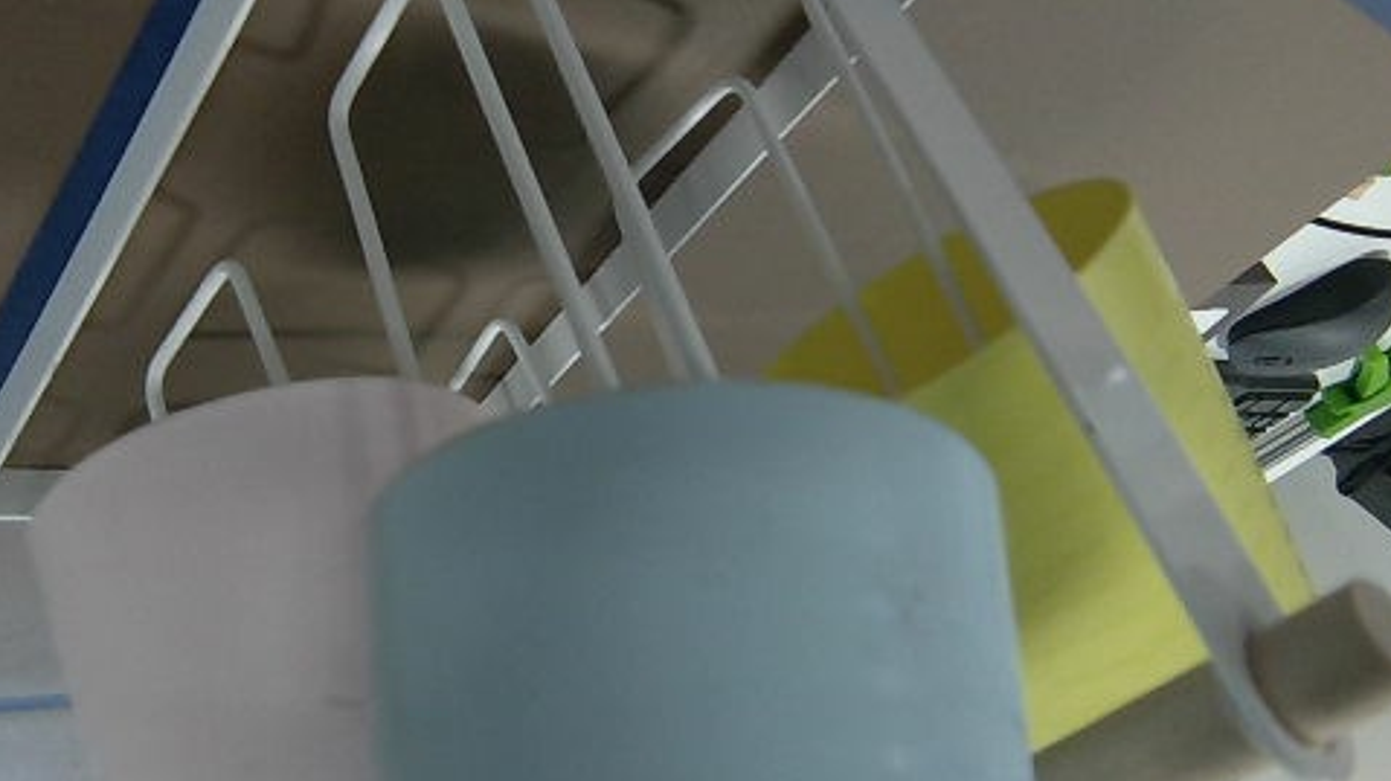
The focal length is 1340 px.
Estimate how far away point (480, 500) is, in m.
0.120
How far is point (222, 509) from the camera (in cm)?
18.3
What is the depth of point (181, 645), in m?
0.179
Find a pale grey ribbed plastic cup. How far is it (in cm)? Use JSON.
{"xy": [704, 767], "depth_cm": 10.6}
